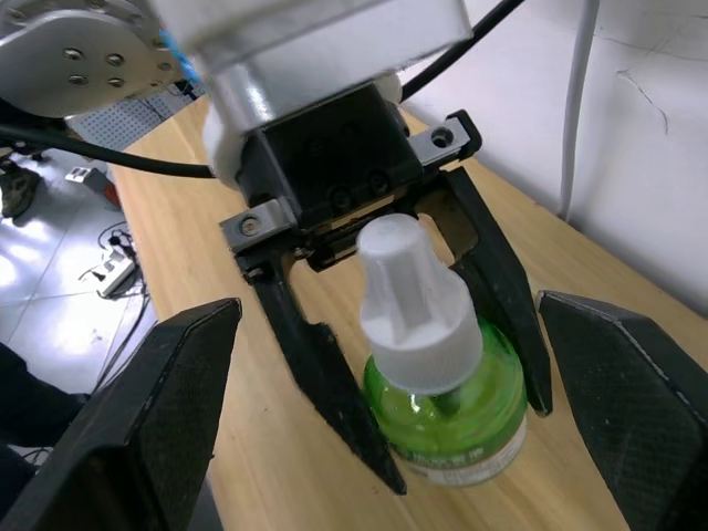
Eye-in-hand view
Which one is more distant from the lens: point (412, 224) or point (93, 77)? point (93, 77)
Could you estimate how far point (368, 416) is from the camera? approx. 4.4 inches
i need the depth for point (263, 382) approx. 13.0 inches
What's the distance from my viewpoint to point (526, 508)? approx. 9.2 inches
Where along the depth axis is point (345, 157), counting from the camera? approx. 4.4 inches
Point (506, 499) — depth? approx. 9.4 inches
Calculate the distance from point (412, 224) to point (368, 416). approx. 2.1 inches
